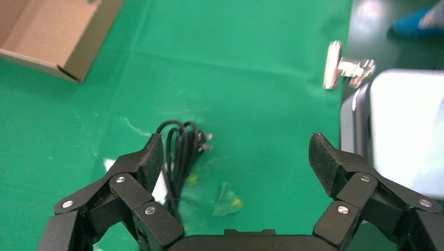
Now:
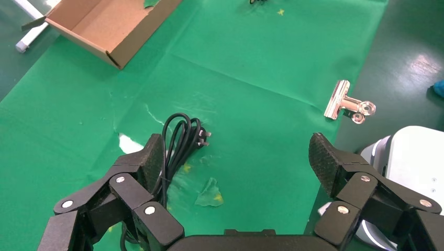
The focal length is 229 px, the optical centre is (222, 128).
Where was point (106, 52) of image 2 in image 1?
[57, 66]
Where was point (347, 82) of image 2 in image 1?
[340, 43]
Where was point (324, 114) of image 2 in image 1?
[324, 85]
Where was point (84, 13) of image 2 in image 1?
[10, 22]
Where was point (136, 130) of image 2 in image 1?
[122, 151]
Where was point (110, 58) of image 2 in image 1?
[64, 72]
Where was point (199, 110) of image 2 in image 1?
[188, 110]
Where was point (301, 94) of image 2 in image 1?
[295, 67]
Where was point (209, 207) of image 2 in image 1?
[230, 214]
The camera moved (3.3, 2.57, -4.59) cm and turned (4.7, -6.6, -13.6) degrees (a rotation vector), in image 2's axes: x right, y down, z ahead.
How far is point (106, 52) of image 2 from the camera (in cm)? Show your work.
Match in image 1: (57, 66)
Lens distortion: small
With the camera's turn undone = (57, 66) rotated by (-4.7, 6.6, 13.6) degrees = (112, 58)
Shift in x = 112 - 106 = 6 px, too small to triangulate
Depth ≈ 39.2 cm
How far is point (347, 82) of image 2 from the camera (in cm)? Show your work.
Match in image 1: (340, 43)
Lens distortion: small
With the camera's turn undone = (340, 43) rotated by (-4.7, 6.6, 13.6) degrees = (388, 93)
Shift in x = 388 - 347 = 41 px
Pixels from centre = 388 - 222 = 166 px
Depth = (focal length * move right - pixels from centre * move ahead) / shift = (229 * 3.3 - 166 * (-4.59)) / 41 = (755.7 - (-761.94)) / 41 = 1517.64 / 41 = 37.0 cm
